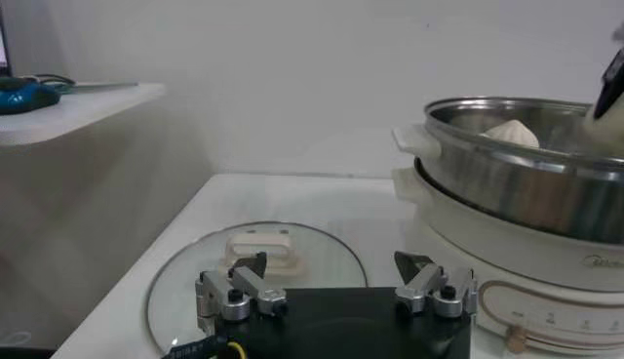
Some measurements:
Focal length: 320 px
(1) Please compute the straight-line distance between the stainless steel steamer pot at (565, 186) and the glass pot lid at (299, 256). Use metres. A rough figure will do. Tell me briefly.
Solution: It comes to 0.30 m.
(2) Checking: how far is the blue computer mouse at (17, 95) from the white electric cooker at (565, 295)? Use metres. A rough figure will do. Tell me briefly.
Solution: The distance is about 0.62 m.
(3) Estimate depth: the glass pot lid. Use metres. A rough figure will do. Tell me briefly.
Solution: Somewhere near 0.43 m.
